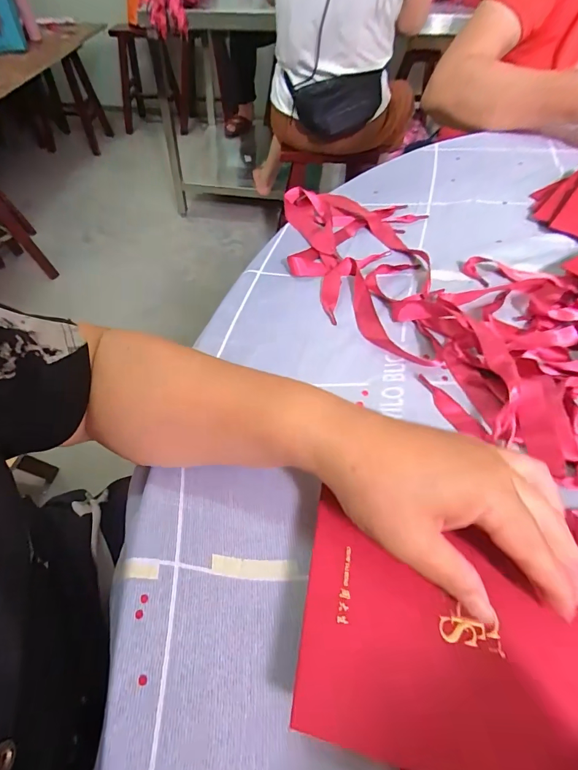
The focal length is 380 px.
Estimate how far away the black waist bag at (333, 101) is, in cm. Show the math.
Edge pixels: (284, 76), (381, 76)
True size ~ 29.3 cm
Apparent size = 381 - 284 = 97 px
Distance from the camera = focal length * true size / apparent size = 380 * 29.3 / 97 = 114.8 cm
